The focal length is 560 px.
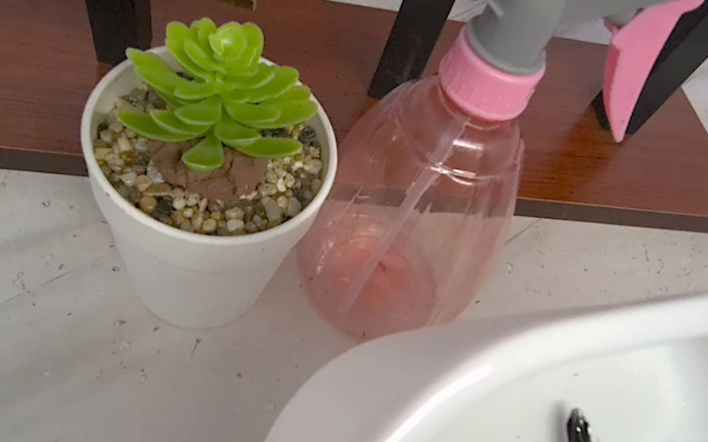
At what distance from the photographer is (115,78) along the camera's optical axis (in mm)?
207

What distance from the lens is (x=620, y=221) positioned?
1.255ft

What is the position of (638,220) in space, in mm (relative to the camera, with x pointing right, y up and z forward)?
(179, -1, 384)

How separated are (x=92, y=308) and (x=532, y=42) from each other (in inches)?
8.01

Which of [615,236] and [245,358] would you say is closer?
[245,358]

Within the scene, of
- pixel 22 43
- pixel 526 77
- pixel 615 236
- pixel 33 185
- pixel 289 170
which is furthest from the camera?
pixel 615 236

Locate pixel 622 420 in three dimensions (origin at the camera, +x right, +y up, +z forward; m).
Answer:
(0.084, -0.060, 0.186)

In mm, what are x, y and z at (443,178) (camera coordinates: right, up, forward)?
(31, 14, 213)

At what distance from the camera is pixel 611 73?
0.662 feet

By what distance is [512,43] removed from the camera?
0.183 m

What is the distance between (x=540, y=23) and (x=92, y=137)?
0.152m

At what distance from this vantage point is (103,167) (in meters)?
0.195

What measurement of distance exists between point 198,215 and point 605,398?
14.6 cm

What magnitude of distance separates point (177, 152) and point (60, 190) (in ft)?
0.367

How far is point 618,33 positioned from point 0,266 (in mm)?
259

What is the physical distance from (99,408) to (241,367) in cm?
6.3

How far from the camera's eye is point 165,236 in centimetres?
18.0

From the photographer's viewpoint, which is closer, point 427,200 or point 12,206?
point 427,200

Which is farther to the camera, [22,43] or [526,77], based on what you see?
[22,43]

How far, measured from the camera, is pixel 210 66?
18.5 centimetres

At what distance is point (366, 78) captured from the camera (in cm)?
37.1

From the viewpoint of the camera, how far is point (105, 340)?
237 mm

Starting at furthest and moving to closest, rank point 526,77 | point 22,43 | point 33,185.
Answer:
point 22,43 → point 33,185 → point 526,77
